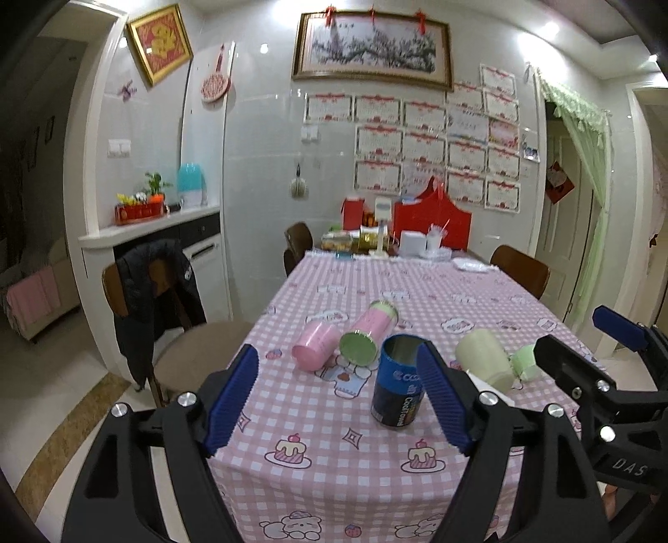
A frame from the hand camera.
What depth does the camera see the point at (380, 85) at (centimetres)? Format: JSON
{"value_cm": 117.3}
What is the direct line distance between the point at (493, 350) and the point at (475, 266) (centimetres)? Format: JSON
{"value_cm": 68.5}
Depth estimate for the point at (272, 124), please. I need it in centimetres. Format: JSON
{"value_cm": 131.1}
Pick the nearer of the point at (331, 386) and the point at (146, 129). Format: JSON
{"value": "point at (331, 386)"}
What's the depth to the point at (449, 173) (centimetres)? Format: JSON
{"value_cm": 132.1}
Would the point at (493, 350) be more than 66 centimeters from the camera in this shot? Format: JSON
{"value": false}
